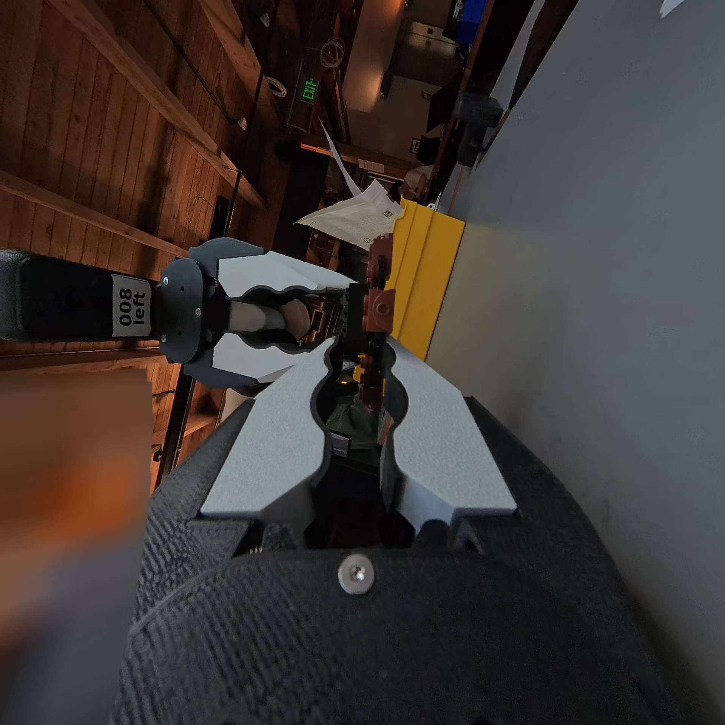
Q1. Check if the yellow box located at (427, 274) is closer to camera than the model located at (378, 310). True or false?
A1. false

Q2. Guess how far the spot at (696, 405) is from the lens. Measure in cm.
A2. The depth is 7.6 cm.

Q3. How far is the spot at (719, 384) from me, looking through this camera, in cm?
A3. It's 7.2 cm away.

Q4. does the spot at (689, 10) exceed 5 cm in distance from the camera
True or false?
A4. true

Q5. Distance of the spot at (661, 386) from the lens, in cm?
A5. The spot at (661, 386) sits about 8.7 cm away.

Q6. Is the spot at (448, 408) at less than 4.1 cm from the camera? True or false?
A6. false

